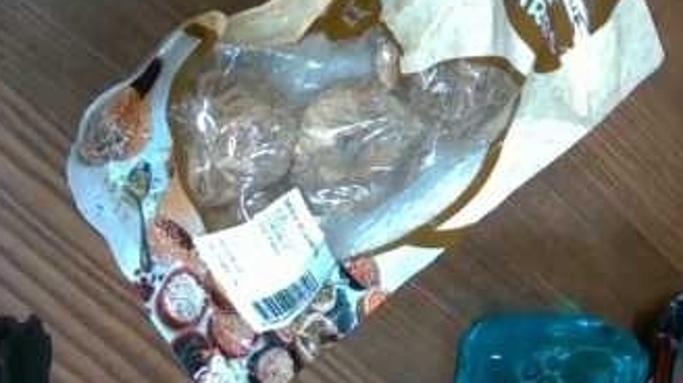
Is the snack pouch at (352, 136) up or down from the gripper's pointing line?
To aim directly at the snack pouch at (352, 136), the end effector must shift, in its own frame, down.
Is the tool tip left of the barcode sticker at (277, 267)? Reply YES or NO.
NO.
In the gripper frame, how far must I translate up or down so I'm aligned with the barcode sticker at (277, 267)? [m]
The gripper's vertical error to the barcode sticker at (277, 267), expressed in its own frame, is 0.07 meters down.
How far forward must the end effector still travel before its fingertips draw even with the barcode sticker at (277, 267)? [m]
The approach depth from the fingertips to the barcode sticker at (277, 267) is about 0.11 meters.
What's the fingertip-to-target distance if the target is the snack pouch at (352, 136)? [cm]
Straight-line range from the fingertips to the snack pouch at (352, 136): 13 centimeters.
